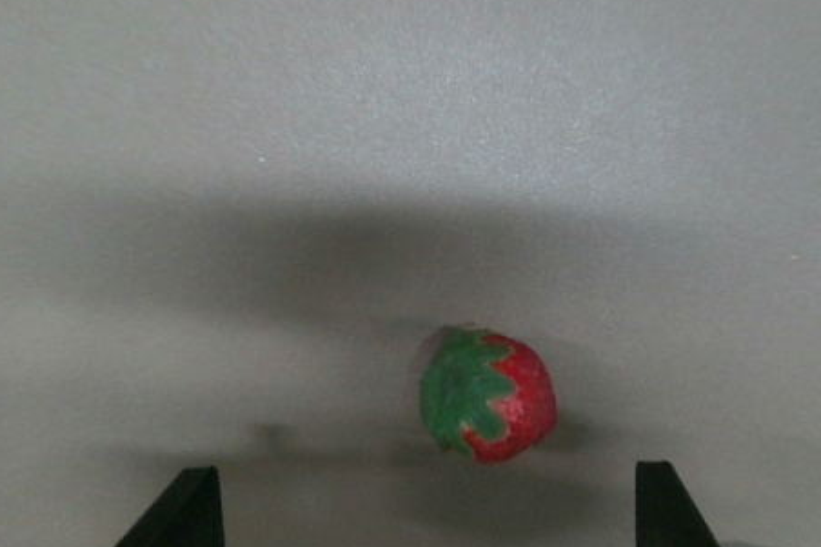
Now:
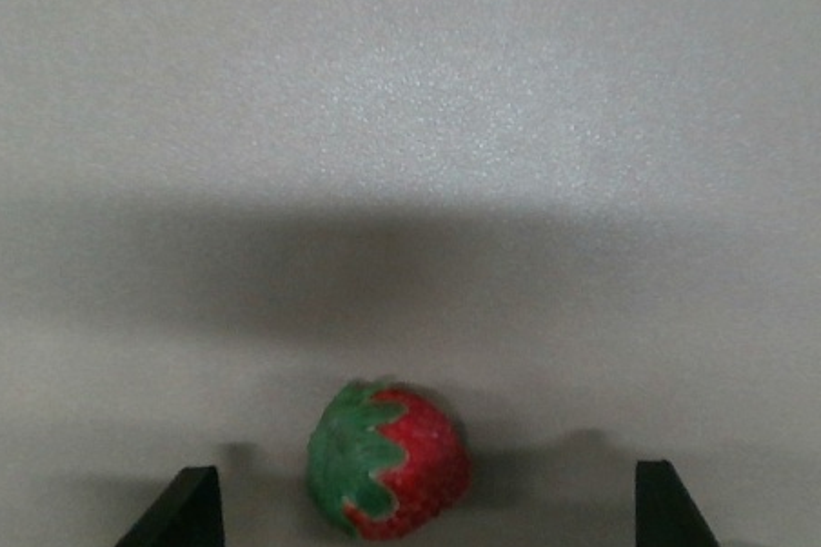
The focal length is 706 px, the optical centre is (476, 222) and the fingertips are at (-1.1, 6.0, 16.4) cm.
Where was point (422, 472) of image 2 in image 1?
[528, 404]
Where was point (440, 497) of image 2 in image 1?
[539, 428]
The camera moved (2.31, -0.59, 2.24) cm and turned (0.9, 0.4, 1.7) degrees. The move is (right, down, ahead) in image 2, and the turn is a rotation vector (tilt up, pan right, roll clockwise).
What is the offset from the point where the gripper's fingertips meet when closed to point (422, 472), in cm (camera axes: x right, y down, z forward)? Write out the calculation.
In image 1: (528, 404)
Lens distortion: small
Corrected for the turn = (528, 404) rotated by (-0.9, -0.4, -1.7) degrees = (529, 414)
Shift in x = 529 - 422 = 107 px
Pixels from centre = 529 - 476 = 53 px
Depth = (focal length * move right - pixels from centre * move ahead) / shift = (706 * 2.31 - 53 * 2.24) / 107 = (1630.86 - 118.72) / 107 = 1512.14 / 107 = 14.1 cm
Right of the camera = (x - centre x) * depth / focal length = (422 - 476) * 14.1 / 706 = -1.1 cm
Down from the camera = (y - centre y) * depth / focal length = (472 - 222) * 14.1 / 706 = 5.0 cm
Offset = (right, down, depth) - fingertips = (-1.1, 5.0, 14.1) - (-1.1, 6.0, 16.4) = (0.0, -1.0, -2.3) cm
Is that point where the fingertips would close? maybe
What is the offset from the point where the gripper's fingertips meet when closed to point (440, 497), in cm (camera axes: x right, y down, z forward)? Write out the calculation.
In image 1: (539, 428)
Lens distortion: small
Corrected for the turn = (539, 428) rotated by (-0.9, -0.4, -1.7) degrees = (541, 438)
Shift in x = 541 - 440 = 101 px
Pixels from centre = 541 - 476 = 65 px
Depth = (focal length * move right - pixels from centre * move ahead) / shift = (706 * 2.31 - 65 * 2.24) / 101 = (1630.86 - 145.6) / 101 = 1485.26 / 101 = 14.7 cm
Right of the camera = (x - centre x) * depth / focal length = (440 - 476) * 14.7 / 706 = -0.7 cm
Down from the camera = (y - centre y) * depth / focal length = (497 - 222) * 14.7 / 706 = 5.7 cm
Offset = (right, down, depth) - fingertips = (-0.7, 5.7, 14.7) - (-1.1, 6.0, 16.4) = (0.4, -0.3, -1.7) cm
Is that point where the fingertips would close? yes
